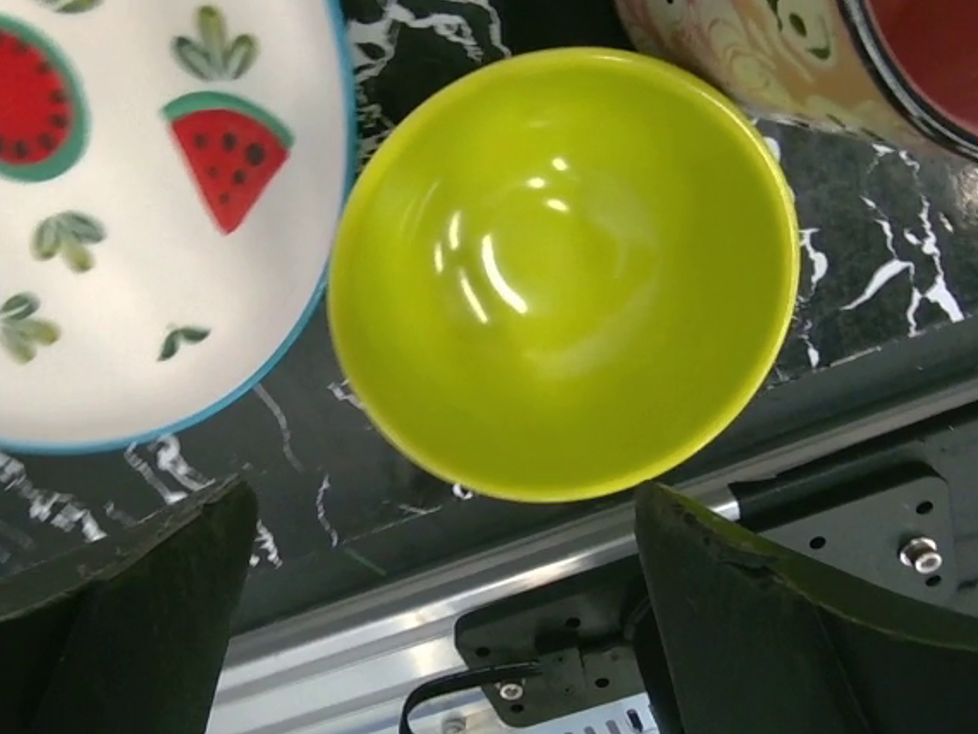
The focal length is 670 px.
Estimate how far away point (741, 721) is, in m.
0.096
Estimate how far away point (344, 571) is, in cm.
29.2
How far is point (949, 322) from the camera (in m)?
0.226
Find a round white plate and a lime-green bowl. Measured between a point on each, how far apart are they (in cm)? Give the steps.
Round white plate: at (128, 160), depth ≈ 19.0 cm
Lime-green bowl: at (562, 289), depth ≈ 19.8 cm
Difference in the image plane ≈ 13.0 cm
Depth difference = 19.8 - 19.0 = 0.8 cm
Total distance = sqrt(difference in the image plane^2 + depth difference^2) = sqrt(13.0^2 + 0.8^2) = 13.0 cm
